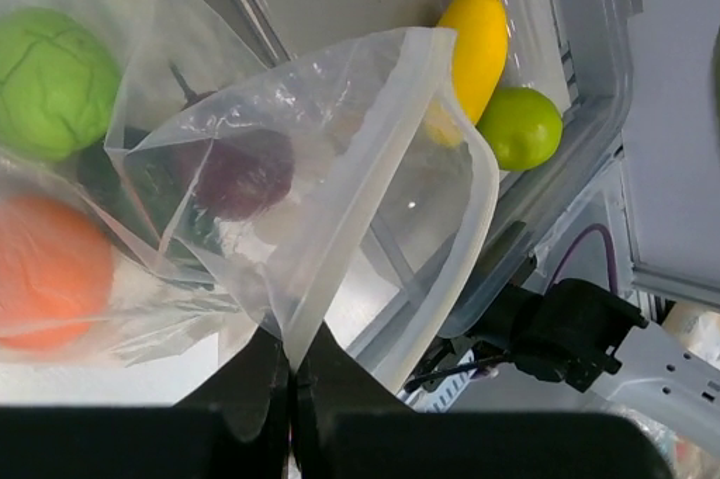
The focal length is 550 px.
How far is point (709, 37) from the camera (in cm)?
53.0
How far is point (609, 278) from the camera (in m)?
0.75
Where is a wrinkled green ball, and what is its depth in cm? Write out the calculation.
Position in the image: (38, 82)
Edge pixels: (2, 16), (79, 149)
Size in the image = √((79 - 2)² + (149 - 16)²) = 154 px
True size ≈ 7.2 cm
Distance = focal length · true size / size in the image = 550 · 7.2 / 154 = 25.7 cm
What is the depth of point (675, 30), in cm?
54.7
